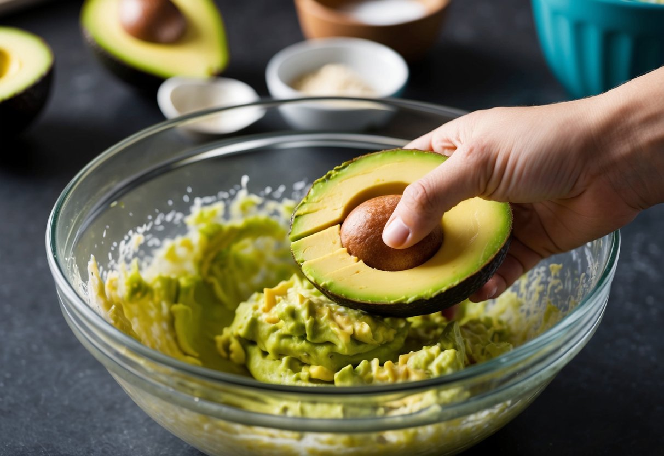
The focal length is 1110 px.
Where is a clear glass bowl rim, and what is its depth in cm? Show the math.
Position in the image: (305, 391)
Opposite edges: (46, 239), (583, 315)
Apparent size = √((583 - 46)² + (315 - 239)²) = 542 px
Actual size ≈ 22.9 cm
Distance = focal length · actual size / apparent size = 1110 · 22.9 / 542 = 46.9 cm
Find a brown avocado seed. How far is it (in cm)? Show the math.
Position in the image: (371, 237)
Opposite edges: (344, 220), (432, 256)
Apparent size = √((432 - 344)² + (256 - 220)²) = 95 px
Actual size ≈ 4.3 cm
Distance = focal length · actual size / apparent size = 1110 · 4.3 / 95 = 50.2 cm
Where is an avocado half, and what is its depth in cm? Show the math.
Position in the image: (413, 284)
Opposite edges: (292, 222), (504, 256)
Apparent size = √((504 - 292)² + (256 - 222)²) = 215 px
Actual size ≈ 9.7 cm
Distance = focal length · actual size / apparent size = 1110 · 9.7 / 215 = 50.1 cm
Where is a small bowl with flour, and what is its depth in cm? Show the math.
Position in the image: (336, 81)
Opposite edges: (267, 84), (408, 78)
Apparent size = √((408 - 267)² + (84 - 78)²) = 141 px
Actual size ≈ 10.1 cm
Distance = focal length · actual size / apparent size = 1110 · 10.1 / 141 = 79.5 cm
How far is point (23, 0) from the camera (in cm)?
91.1
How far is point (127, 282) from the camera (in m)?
0.573
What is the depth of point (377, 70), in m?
0.814
